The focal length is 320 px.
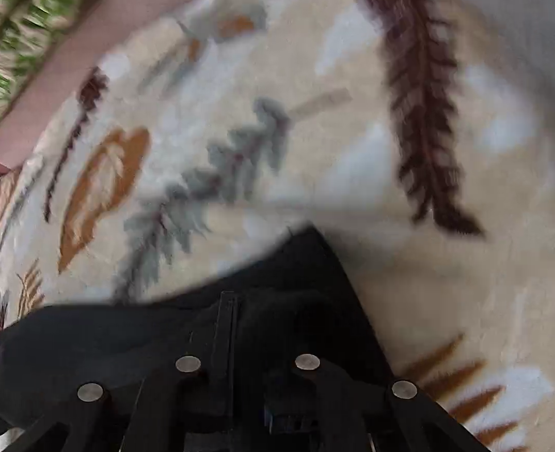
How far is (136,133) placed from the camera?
0.863ft

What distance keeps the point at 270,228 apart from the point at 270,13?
7.48 inches

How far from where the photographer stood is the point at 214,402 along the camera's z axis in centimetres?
6.9

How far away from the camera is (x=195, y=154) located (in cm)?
21.2

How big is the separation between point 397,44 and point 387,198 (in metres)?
0.103

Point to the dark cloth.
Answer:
(110, 354)

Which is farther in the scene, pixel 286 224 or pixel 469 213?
pixel 286 224

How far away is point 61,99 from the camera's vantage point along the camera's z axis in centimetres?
37.3

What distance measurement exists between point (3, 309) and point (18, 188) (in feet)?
0.707

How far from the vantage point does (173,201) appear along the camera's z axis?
206 millimetres

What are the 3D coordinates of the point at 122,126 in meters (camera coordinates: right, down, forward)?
(-0.154, -0.101, 0.281)

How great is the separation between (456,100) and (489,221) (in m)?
0.067

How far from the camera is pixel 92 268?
0.237m

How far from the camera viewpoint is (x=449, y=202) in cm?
13.2

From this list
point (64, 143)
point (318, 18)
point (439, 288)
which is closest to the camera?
point (439, 288)

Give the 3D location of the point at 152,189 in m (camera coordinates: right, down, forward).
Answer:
(-0.093, -0.027, 0.224)

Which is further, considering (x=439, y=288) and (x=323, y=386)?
(x=439, y=288)

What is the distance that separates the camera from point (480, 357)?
0.344ft
